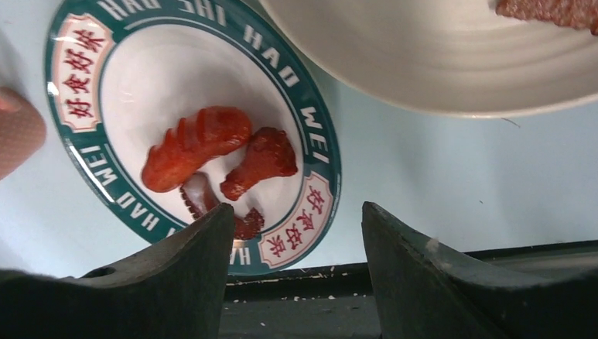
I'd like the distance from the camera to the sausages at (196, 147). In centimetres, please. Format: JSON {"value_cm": 18.4}
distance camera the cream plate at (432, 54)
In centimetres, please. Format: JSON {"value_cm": 14.2}
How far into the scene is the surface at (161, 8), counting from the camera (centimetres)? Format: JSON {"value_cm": 17.0}
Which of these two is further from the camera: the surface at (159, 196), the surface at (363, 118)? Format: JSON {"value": "surface at (159, 196)"}
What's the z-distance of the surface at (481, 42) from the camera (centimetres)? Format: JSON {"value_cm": 13.7}
